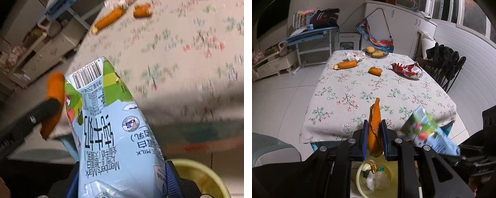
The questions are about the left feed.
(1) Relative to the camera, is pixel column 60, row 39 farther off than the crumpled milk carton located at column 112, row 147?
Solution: Yes
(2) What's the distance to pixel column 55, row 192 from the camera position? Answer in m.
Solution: 0.077 m or so.
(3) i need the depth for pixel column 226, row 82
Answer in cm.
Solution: Close to 13.9 cm.
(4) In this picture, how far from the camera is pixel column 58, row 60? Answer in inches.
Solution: Looks like 75.2 in.
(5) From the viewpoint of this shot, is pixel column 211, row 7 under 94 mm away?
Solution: No
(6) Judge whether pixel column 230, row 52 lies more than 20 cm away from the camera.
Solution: No
